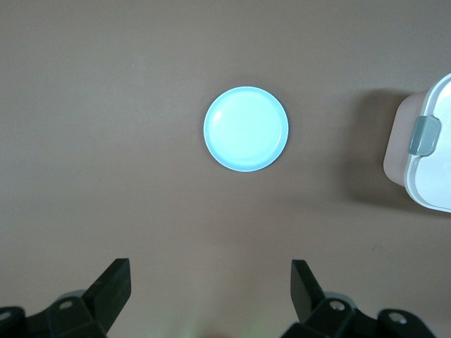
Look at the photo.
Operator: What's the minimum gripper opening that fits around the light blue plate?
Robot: 18.4 cm
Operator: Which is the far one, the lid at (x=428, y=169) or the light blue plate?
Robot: The light blue plate
